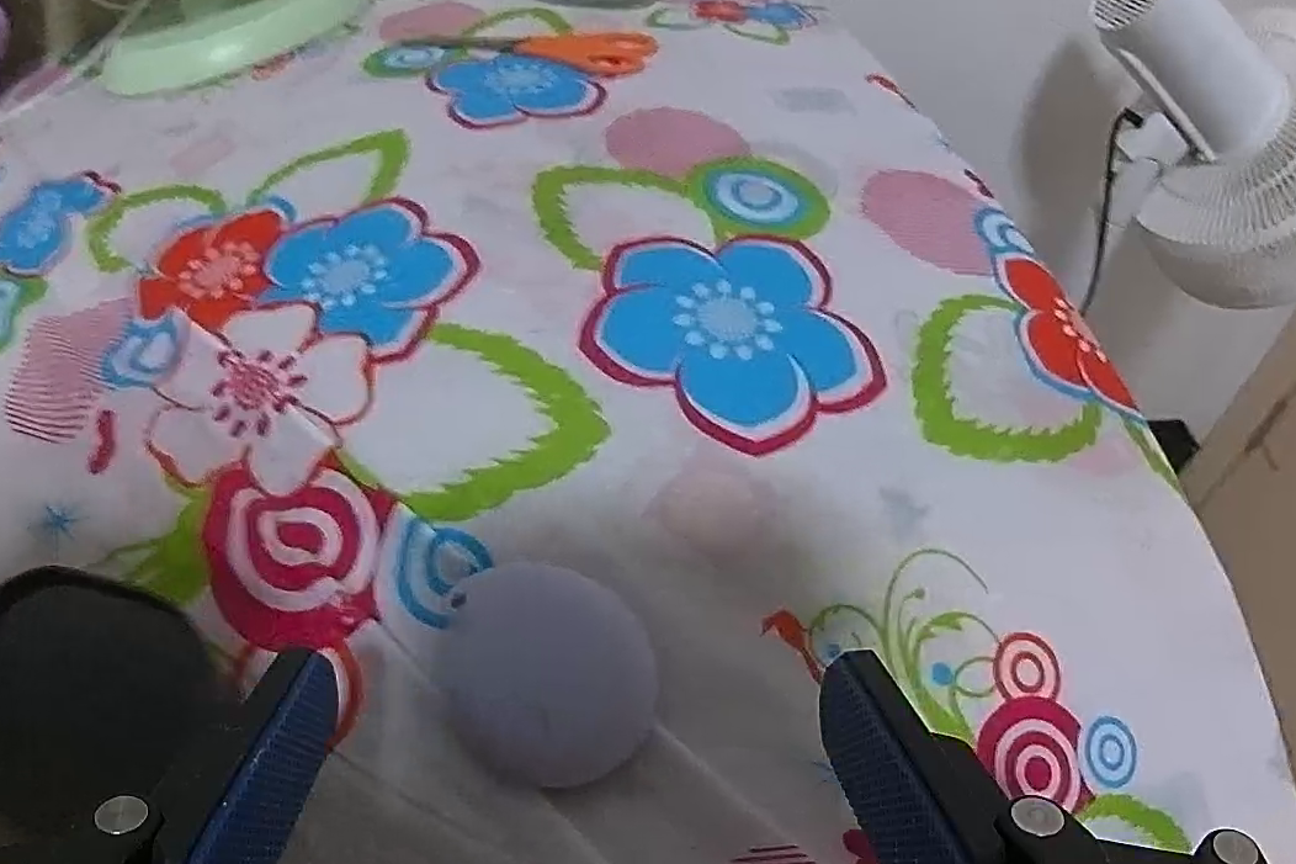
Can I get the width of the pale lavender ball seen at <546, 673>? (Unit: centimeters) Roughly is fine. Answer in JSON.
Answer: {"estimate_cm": 4}
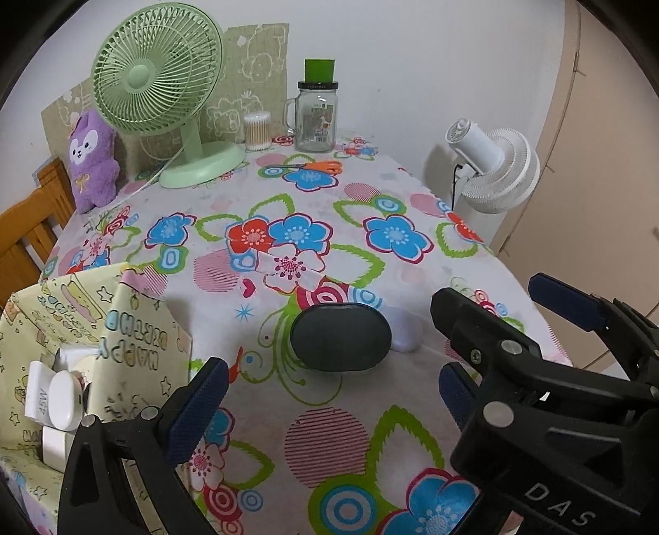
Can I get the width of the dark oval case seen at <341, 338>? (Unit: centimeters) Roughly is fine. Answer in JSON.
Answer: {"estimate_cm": 7}
